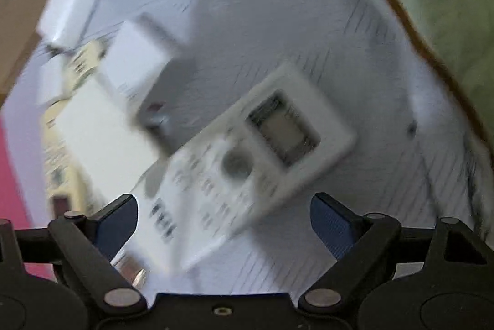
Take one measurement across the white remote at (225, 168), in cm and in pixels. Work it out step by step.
Real span ≈ 5.4 cm
Edges: (197, 134), (264, 216)
Span in pixels = √((264 - 197)² + (216 - 134)²) = 106 px
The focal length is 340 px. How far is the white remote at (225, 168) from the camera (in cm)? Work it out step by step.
Distance = focal length · real span / span in pixels = 340 · 5.4 / 106 = 17.3 cm
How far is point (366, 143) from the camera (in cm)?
15.6
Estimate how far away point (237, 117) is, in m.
0.170
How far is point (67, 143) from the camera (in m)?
0.226
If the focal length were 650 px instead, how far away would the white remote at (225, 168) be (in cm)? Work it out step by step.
Distance = focal length · real span / span in pixels = 650 · 5.4 / 106 = 33.1 cm
